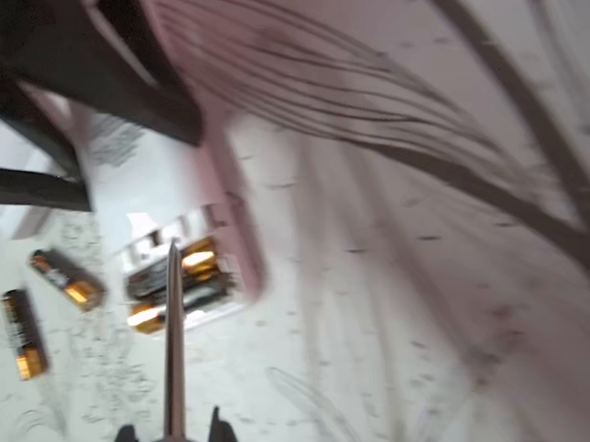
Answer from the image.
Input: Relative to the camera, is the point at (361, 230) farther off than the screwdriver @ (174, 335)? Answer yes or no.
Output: Yes.
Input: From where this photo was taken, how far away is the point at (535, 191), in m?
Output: Approximately 0.135 m.
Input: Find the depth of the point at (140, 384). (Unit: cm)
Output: Approximately 17.8 cm.
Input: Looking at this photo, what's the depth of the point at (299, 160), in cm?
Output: Approximately 15.6 cm.
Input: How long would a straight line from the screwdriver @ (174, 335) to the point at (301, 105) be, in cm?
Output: Approximately 8.5 cm.
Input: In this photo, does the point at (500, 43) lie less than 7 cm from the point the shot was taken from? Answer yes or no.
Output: No.
